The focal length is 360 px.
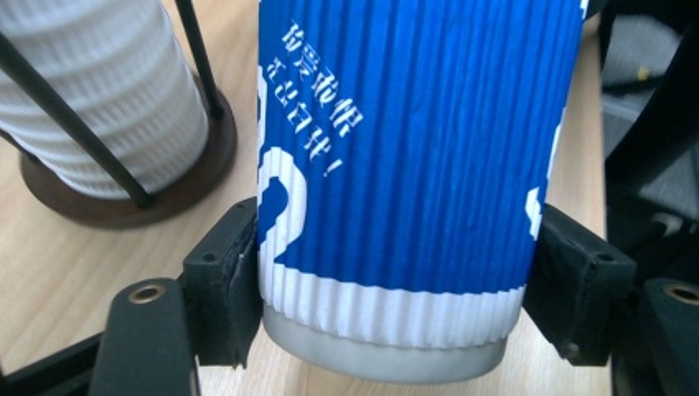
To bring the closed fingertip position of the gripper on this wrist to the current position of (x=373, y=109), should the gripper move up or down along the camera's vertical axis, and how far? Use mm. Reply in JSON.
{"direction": "up", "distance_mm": 21}

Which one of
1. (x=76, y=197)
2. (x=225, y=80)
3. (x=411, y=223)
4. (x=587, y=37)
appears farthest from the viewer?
(x=587, y=37)

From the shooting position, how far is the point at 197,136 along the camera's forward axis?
18.5cm

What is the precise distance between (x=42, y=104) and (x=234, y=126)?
10.2cm

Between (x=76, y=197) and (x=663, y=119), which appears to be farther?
(x=663, y=119)

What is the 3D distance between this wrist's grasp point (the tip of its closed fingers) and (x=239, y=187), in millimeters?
112

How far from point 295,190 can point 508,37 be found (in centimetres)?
4.2

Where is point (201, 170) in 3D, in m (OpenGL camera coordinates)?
(-0.079, 0.015, -0.189)

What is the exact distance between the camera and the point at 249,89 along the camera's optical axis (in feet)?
0.77

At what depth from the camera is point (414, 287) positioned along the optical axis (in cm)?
6.2

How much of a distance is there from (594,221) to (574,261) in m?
0.17

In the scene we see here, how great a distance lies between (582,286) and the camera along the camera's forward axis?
0.07 meters

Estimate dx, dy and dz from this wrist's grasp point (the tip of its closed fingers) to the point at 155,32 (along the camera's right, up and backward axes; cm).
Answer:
(-8.3, 7.0, -2.1)

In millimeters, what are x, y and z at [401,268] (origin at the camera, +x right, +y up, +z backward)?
(9, -12, -61)

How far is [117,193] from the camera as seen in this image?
17.3cm

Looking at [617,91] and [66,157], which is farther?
[617,91]

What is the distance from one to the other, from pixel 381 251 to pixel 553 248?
4.2 centimetres

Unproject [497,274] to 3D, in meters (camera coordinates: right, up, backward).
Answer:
(0.027, -0.014, -0.065)

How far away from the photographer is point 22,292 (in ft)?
0.53

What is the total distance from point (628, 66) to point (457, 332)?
169.2 cm

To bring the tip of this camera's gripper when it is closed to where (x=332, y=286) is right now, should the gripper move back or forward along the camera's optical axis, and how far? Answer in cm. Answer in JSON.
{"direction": "back", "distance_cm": 5.0}

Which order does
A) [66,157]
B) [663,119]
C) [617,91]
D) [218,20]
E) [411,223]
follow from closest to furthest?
[411,223] < [66,157] < [218,20] < [663,119] < [617,91]

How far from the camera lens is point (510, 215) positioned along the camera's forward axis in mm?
63

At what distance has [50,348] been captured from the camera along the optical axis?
15.3 cm

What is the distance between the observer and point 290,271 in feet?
0.22
